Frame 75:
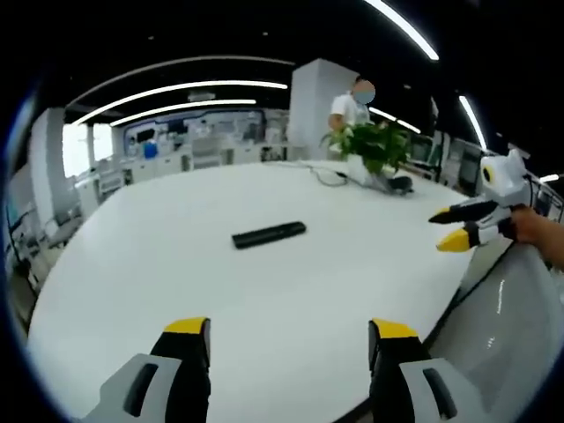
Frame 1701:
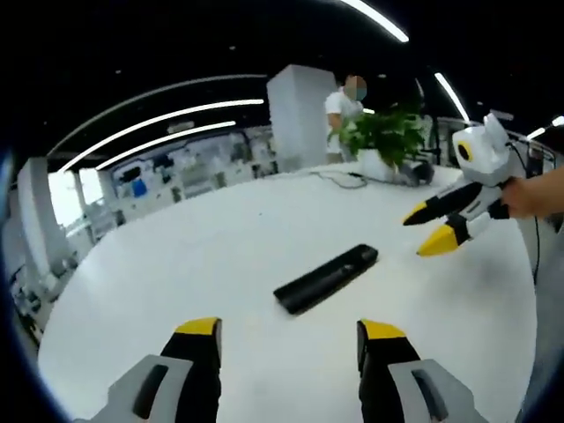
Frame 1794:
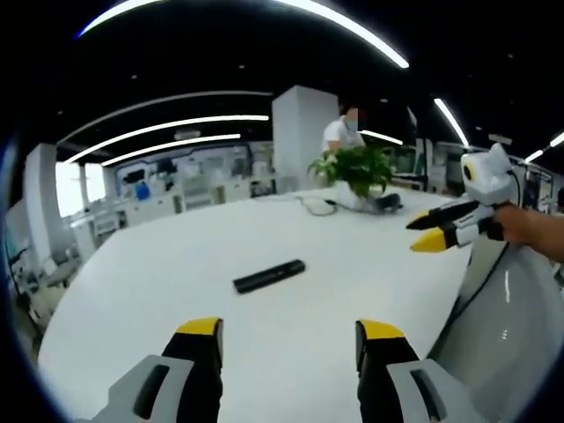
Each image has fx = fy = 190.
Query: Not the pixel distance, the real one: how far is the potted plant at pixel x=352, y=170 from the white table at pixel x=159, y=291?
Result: As the crow flies, the potted plant at pixel x=352, y=170 to the white table at pixel x=159, y=291 is 76.4 centimetres.
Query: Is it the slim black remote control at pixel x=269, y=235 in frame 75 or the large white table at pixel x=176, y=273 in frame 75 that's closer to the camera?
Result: Of the slim black remote control at pixel x=269, y=235 in frame 75 and the large white table at pixel x=176, y=273 in frame 75, nearest the camera position is the large white table.
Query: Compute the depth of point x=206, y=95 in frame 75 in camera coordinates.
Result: The range from the camera to point x=206, y=95 in frame 75 is 338.4 centimetres.
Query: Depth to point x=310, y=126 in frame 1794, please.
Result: From where the picture was taken, point x=310, y=126 in frame 1794 is about 308.3 centimetres away.
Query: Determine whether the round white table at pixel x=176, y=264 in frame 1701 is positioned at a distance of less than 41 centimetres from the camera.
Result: Yes
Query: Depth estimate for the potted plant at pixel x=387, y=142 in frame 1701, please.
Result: The camera is separated from the potted plant at pixel x=387, y=142 in frame 1701 by 55.1 centimetres.
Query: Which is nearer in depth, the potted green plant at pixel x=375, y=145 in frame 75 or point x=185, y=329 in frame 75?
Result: In the depth comparison of the potted green plant at pixel x=375, y=145 in frame 75 and point x=185, y=329 in frame 75, the closer one is point x=185, y=329 in frame 75.
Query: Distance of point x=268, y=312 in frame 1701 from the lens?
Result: Point x=268, y=312 in frame 1701 appears at a camera distance of 18.7 centimetres.
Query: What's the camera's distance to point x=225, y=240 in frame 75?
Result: Point x=225, y=240 in frame 75 has a depth from the camera of 34.7 centimetres.
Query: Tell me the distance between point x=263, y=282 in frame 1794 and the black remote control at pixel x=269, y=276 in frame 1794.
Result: The distance of point x=263, y=282 in frame 1794 from the black remote control at pixel x=269, y=276 in frame 1794 is about 1.8 centimetres.
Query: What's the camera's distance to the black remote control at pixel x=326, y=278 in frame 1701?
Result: In camera coordinates, the black remote control at pixel x=326, y=278 in frame 1701 has a depth of 21.1 centimetres.
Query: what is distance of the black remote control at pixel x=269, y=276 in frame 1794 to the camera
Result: The estimated depth of the black remote control at pixel x=269, y=276 in frame 1794 from the camera is 35.3 centimetres.
